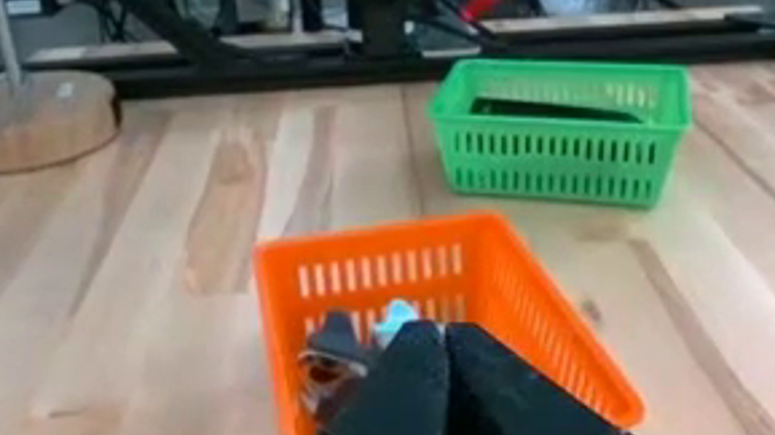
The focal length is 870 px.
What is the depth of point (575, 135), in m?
0.518
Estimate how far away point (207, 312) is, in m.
0.442
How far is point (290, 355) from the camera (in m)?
0.371
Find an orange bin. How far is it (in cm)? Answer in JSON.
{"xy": [449, 264], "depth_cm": 39.8}
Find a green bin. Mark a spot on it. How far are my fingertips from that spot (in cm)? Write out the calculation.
Where the fingertips would meet: at (457, 373), depth: about 10.9 cm
Green bin: at (575, 159), depth: about 52.5 cm
Ahead = object depth - fingertip depth = 52.5 - 10.9 = 41.6 cm
Right of the fingertips: about 11.1 cm
Down from the fingertips: about -5.8 cm
Total distance = sqrt(ahead^2 + right^2 + down^2) = sqrt(41.6^2 + 11.1^2 + (-5.8)^2) = 43.4 cm
